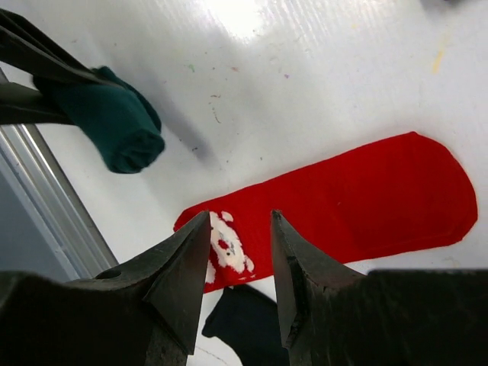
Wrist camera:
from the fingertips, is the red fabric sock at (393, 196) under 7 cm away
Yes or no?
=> No.
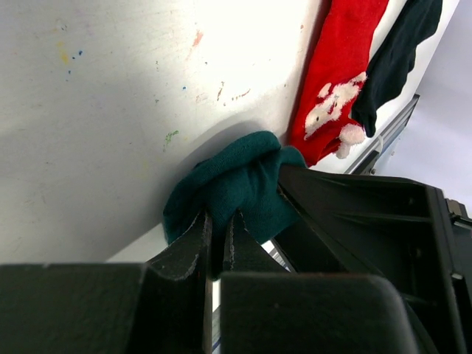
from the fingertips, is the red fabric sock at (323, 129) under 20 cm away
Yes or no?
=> Yes.
